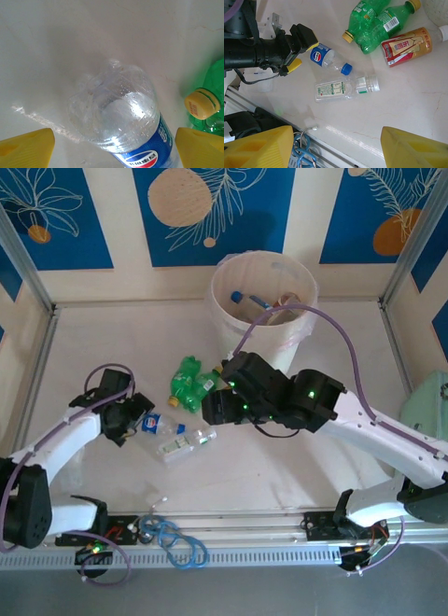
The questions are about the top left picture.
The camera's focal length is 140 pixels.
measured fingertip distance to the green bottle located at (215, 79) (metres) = 0.136
